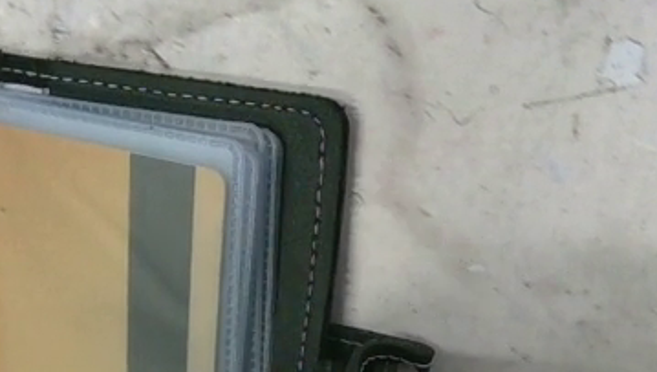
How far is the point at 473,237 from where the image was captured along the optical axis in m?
0.140

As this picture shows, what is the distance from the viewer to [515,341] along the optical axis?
0.141 meters

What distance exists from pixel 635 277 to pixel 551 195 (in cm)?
2.0

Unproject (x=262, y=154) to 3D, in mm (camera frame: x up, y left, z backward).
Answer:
(5, 11, -142)

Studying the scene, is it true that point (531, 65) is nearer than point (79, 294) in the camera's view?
Yes

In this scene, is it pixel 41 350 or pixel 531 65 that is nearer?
pixel 531 65

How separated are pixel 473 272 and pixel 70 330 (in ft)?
0.261

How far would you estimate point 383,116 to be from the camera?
14.1 cm

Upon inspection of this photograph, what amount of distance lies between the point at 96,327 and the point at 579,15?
0.345 ft

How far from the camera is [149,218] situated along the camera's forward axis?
14.8 centimetres

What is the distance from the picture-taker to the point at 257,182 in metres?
0.141

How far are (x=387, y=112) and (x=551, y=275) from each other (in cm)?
4.1

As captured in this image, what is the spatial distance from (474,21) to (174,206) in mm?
62

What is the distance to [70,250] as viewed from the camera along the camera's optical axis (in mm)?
154

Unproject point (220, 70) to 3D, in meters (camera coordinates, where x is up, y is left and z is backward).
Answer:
(0.020, 0.019, -0.149)

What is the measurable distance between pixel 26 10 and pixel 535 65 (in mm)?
96

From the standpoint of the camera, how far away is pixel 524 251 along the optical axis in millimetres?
138

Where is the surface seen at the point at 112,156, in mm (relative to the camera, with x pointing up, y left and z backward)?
(5, 38, -147)

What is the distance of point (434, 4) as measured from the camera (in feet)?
0.440

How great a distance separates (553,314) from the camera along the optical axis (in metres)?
0.138
